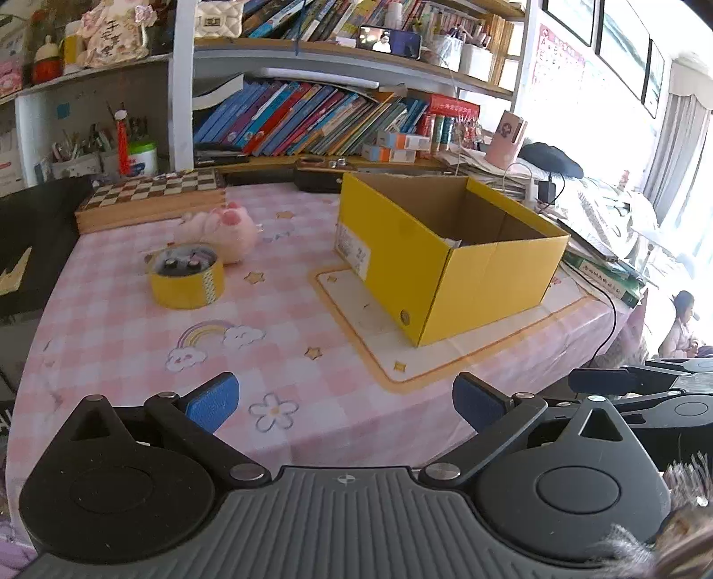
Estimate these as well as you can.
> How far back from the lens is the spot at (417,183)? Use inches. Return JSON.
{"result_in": 18.5}
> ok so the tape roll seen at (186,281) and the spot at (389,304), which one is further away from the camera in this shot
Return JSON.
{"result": "spot at (389,304)"}
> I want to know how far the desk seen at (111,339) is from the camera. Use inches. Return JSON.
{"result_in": 11.3}
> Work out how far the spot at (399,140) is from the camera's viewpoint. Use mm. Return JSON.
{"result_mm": 800}
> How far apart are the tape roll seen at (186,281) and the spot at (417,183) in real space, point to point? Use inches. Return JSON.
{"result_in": 13.7}
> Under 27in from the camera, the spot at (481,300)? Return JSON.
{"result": true}
